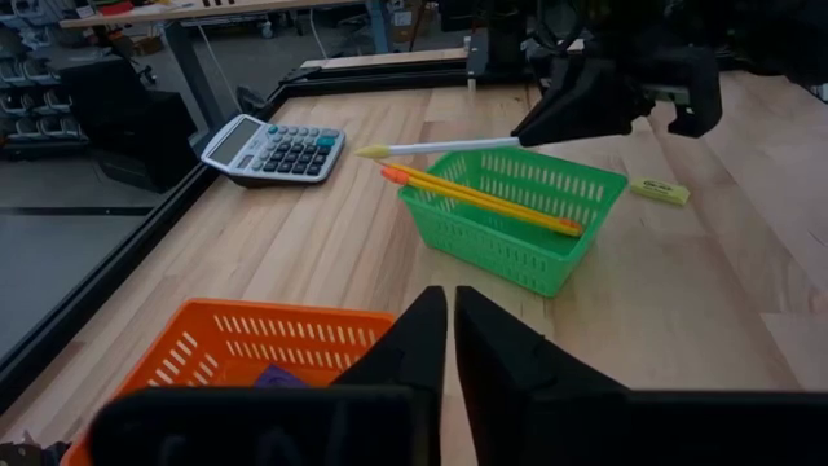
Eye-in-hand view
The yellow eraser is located 361 millimetres from the end effector's fingertips.
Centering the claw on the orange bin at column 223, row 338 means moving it 147 millimetres left and 112 millimetres down.
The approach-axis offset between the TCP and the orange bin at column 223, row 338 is 154 millimetres.
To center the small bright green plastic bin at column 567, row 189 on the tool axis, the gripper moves 115 millimetres right and 27 millimetres down.
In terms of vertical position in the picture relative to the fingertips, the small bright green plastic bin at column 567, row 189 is further up.
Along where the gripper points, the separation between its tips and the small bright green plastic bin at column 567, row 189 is 246 millimetres.
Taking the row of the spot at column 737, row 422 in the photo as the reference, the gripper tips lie above it.
